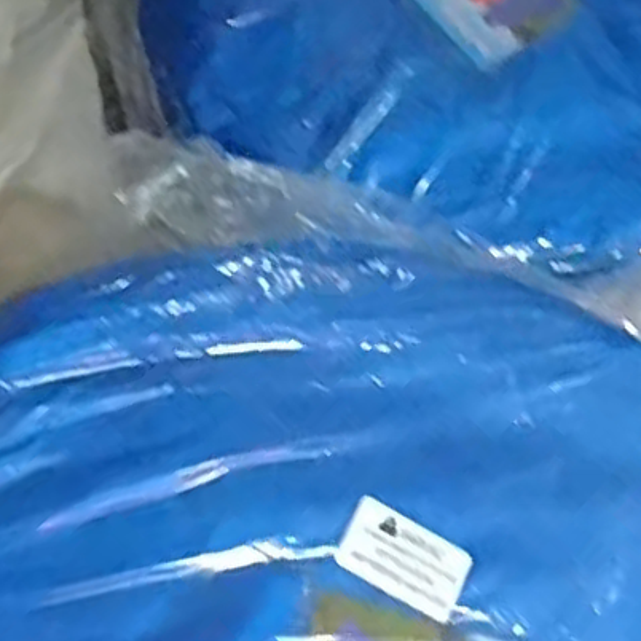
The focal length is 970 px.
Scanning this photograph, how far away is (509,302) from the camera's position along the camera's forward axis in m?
0.464

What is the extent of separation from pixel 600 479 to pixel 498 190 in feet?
1.072

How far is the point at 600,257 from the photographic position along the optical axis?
70.6 cm

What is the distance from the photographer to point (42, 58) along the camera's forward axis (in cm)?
94.6

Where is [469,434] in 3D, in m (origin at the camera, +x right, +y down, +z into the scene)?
(0.065, 0.049, 0.421)

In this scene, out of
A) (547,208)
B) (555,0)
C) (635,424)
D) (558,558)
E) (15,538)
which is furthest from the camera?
(555,0)

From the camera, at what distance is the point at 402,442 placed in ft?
1.351

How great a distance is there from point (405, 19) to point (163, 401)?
494 millimetres

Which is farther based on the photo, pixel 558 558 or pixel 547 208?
pixel 547 208

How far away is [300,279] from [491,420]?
4.17 inches

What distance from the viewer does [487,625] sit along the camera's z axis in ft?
1.268

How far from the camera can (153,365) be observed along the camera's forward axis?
0.408m

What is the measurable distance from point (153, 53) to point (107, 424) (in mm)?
475

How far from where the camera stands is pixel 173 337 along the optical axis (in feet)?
1.354

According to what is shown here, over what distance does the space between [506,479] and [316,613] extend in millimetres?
102

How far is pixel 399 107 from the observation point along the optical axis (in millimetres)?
729

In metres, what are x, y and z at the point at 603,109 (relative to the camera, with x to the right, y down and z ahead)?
(0.221, -0.165, 0.739)

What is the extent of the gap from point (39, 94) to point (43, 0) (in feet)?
0.297

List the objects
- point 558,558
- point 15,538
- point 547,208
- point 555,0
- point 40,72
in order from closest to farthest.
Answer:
point 15,538 < point 558,558 < point 547,208 < point 555,0 < point 40,72

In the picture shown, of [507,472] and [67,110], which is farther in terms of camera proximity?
[67,110]

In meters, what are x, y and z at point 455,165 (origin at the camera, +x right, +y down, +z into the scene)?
(0.101, -0.117, 0.717)

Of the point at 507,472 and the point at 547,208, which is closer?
the point at 507,472

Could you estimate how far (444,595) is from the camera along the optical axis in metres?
0.388
